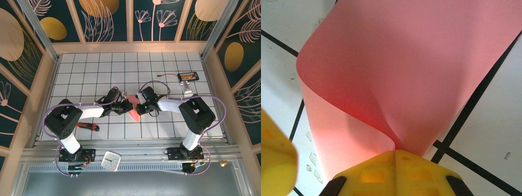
Centering the claw on the sheet at column 404, row 69 means moving it 0.005 m to the right and 0.048 m up.
